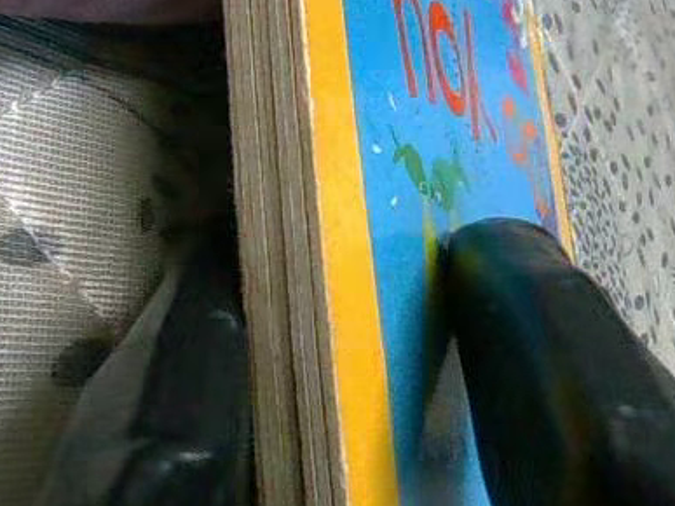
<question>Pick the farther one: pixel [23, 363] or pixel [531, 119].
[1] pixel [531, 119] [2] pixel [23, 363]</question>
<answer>1</answer>
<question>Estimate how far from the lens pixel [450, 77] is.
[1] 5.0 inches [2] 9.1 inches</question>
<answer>1</answer>
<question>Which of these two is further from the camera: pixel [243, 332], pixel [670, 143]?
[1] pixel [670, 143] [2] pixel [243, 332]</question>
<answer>1</answer>
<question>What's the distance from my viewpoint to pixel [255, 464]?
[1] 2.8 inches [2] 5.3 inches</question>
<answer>1</answer>
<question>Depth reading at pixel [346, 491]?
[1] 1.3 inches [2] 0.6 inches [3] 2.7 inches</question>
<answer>3</answer>
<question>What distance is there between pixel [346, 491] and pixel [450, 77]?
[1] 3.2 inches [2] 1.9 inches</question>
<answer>1</answer>
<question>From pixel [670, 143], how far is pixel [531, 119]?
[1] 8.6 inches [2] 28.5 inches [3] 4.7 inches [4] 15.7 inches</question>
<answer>1</answer>
